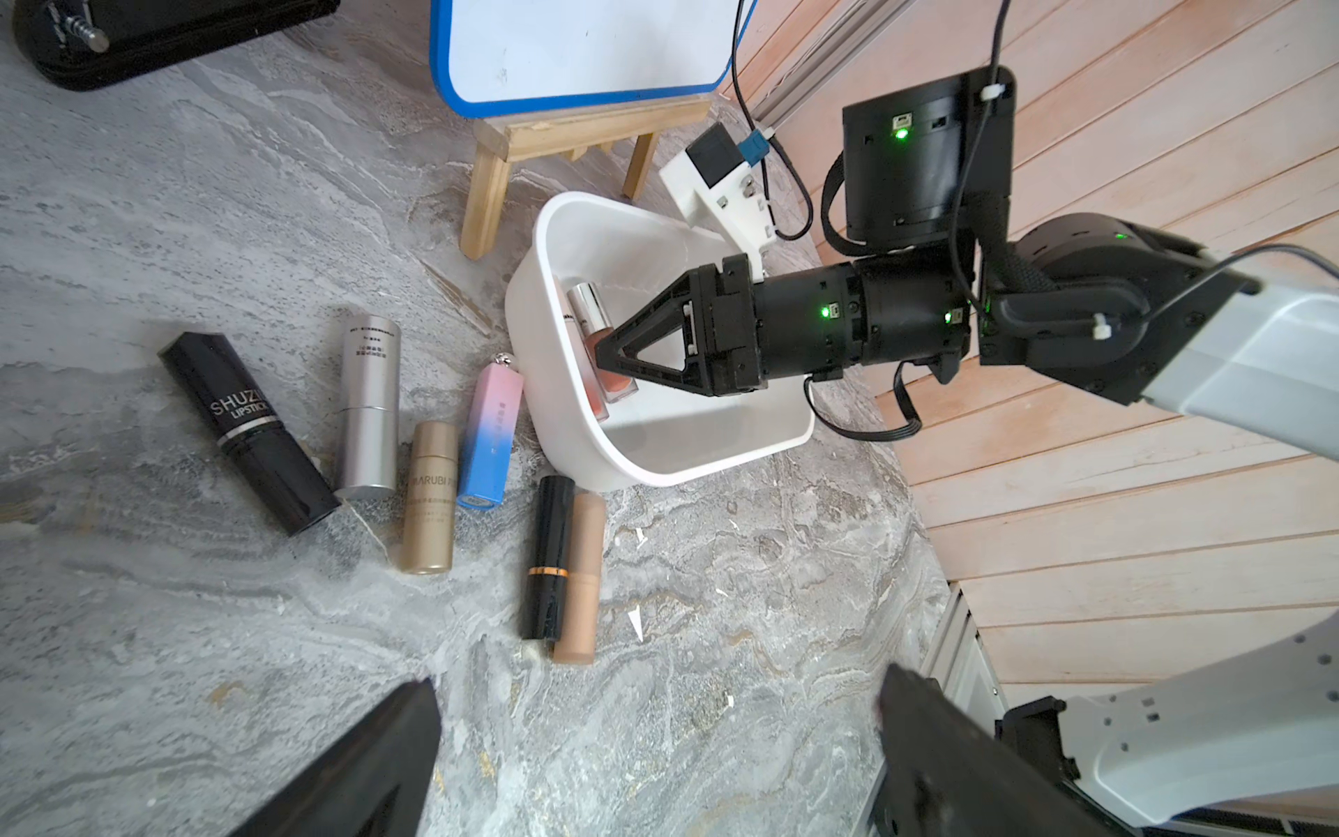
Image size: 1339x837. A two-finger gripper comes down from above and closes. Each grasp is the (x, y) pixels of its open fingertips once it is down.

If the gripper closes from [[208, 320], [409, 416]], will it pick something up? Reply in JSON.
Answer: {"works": true}

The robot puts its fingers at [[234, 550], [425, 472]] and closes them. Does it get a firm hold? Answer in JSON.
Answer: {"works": false, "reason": "blocked"}

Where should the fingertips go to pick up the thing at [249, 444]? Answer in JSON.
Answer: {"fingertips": [[158, 422], [414, 386]]}

